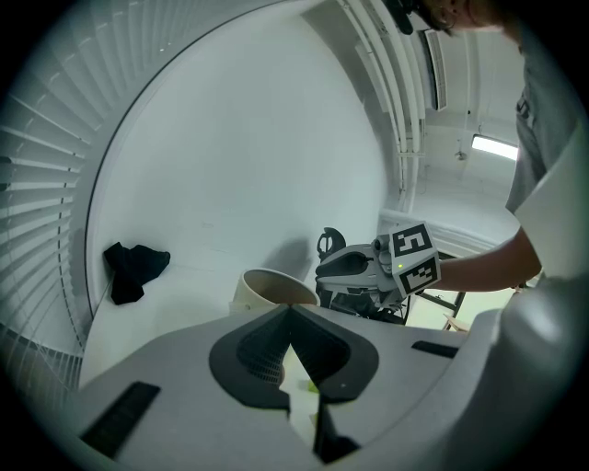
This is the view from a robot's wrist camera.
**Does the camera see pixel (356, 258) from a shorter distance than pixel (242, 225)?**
Yes

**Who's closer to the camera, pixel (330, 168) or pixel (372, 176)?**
pixel (330, 168)

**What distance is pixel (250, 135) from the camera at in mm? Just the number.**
530

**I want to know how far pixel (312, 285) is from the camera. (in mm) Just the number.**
1275

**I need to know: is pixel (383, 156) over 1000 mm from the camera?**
Yes

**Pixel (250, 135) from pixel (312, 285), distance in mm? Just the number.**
1248

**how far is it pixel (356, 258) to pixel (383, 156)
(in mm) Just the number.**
2396

